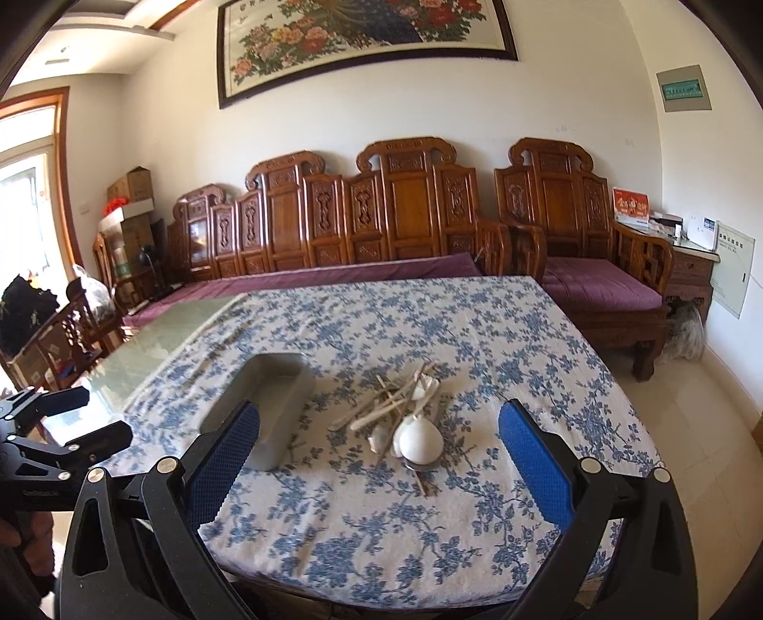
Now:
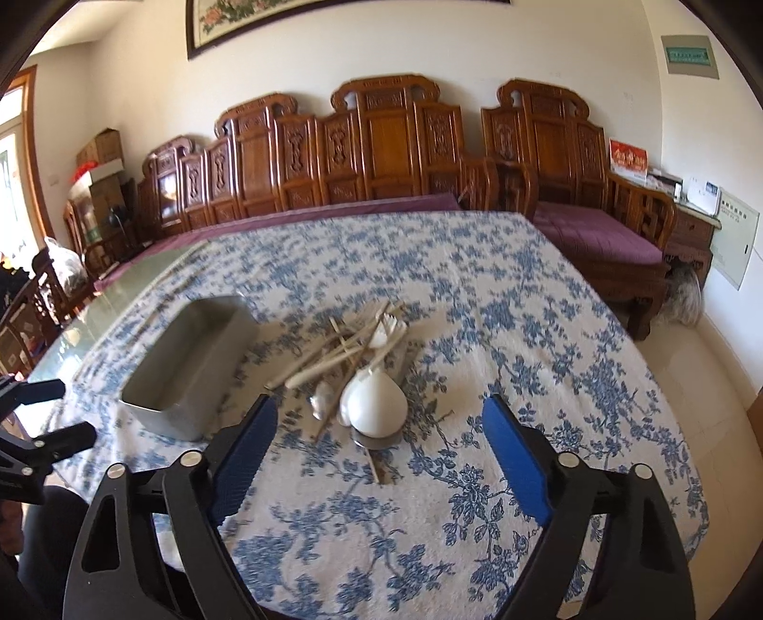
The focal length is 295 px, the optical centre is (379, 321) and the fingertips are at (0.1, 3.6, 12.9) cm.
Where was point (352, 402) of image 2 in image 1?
[403, 440]
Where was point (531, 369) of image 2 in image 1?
[535, 413]
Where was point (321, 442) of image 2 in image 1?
[379, 469]
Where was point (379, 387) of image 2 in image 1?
[422, 428]
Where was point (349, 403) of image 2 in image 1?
[400, 441]
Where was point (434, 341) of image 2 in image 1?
[460, 394]
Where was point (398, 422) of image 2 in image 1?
[437, 453]
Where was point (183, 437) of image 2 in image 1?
[259, 467]
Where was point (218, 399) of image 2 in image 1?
[288, 438]
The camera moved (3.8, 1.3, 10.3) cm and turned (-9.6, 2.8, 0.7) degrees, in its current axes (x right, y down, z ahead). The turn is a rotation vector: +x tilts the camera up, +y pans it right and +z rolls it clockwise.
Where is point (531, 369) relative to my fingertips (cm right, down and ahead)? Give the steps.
Match in image 1: (535, 413)
Lens distortion: too large to triangulate
Depth by eye: about 28.9 cm
Right of the camera: about 16.7 cm
Down from the camera: about 5.2 cm
From the fingertips = (right, down, depth) - fingertips = (16.7, 5.2, 28.9) - (0.1, 3.6, 12.9) = (16.6, 1.6, 16.0) cm
Would the fingertips close on that exact spot? no
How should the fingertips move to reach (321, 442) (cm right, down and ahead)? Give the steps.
Match in image 1: (379, 469)
Lens distortion: too large to triangulate
Depth by eye: about 25.1 cm
Right of the camera: about -5.4 cm
Down from the camera: about 11.1 cm
From the fingertips = (right, down, depth) - fingertips = (-5.4, 11.1, 25.1) - (0.1, 3.6, 12.9) = (-5.5, 7.5, 12.2) cm
Would the fingertips close on that exact spot? no
